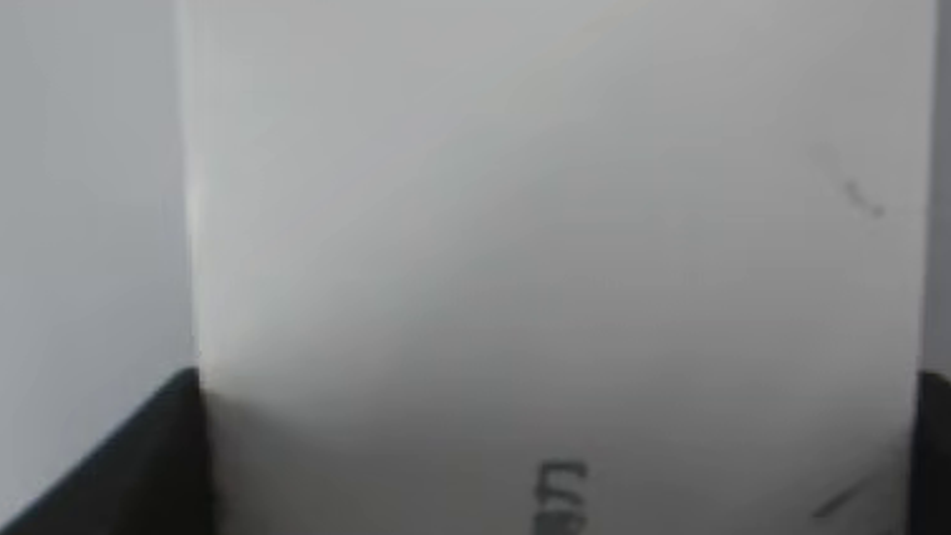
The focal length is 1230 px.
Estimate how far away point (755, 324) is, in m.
0.10
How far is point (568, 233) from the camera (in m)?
0.10
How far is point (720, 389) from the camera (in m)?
0.10
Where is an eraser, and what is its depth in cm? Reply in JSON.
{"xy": [558, 210], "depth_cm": 10.1}
